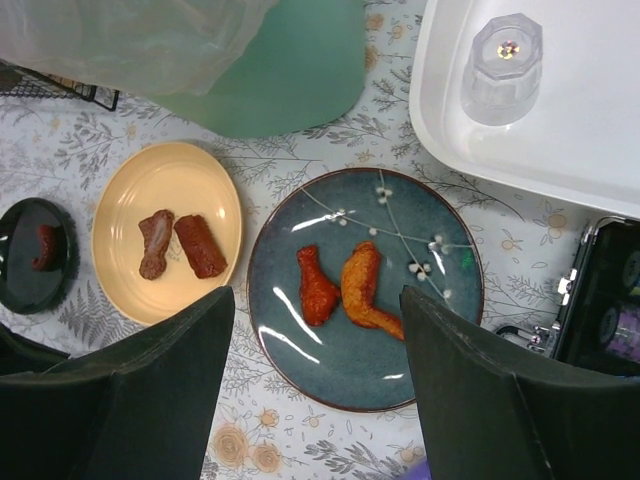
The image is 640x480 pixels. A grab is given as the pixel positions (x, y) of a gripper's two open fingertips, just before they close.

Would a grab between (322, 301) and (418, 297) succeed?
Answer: No

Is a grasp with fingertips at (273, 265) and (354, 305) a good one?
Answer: No

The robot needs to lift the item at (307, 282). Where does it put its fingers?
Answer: [[296, 281], [387, 278]]

